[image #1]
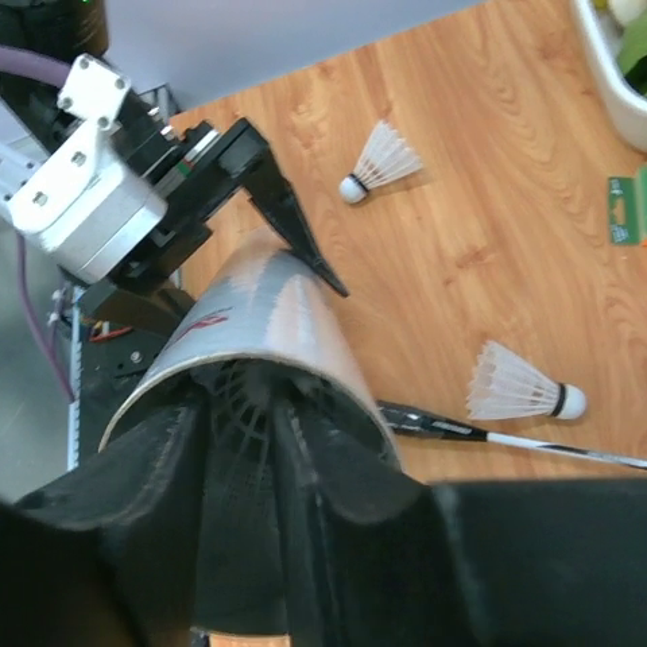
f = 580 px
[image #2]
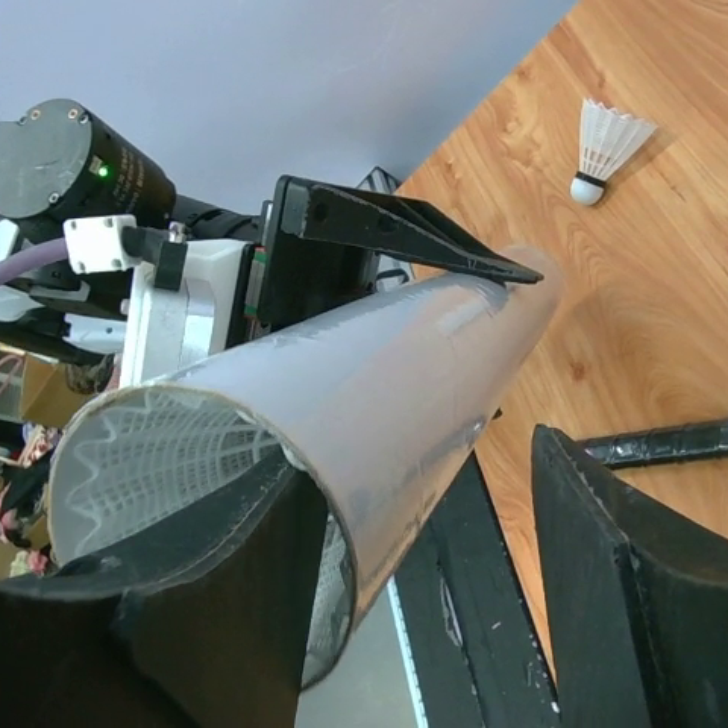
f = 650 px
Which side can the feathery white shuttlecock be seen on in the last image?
right
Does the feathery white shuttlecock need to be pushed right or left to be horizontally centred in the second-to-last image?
left
